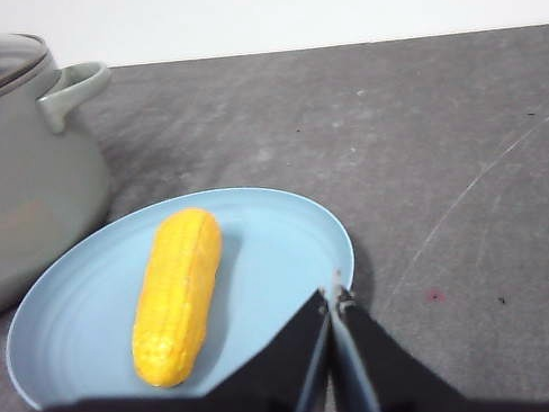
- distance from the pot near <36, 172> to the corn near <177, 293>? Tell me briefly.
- approx 5.2 in
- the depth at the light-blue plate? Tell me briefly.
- Somewhere near 13.9 in.
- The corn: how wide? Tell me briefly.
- Around 1.5 in across.
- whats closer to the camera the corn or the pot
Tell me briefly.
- Should be the corn.
